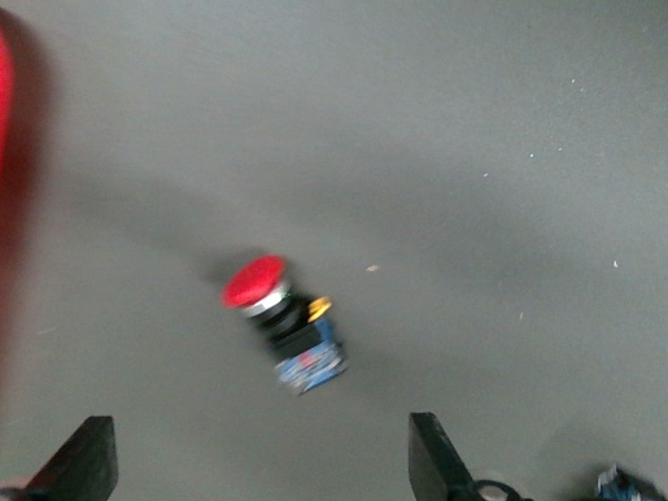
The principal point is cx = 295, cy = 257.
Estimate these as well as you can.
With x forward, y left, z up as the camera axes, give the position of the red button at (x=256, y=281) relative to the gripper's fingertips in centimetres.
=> 11.6, 1.2, 4.9
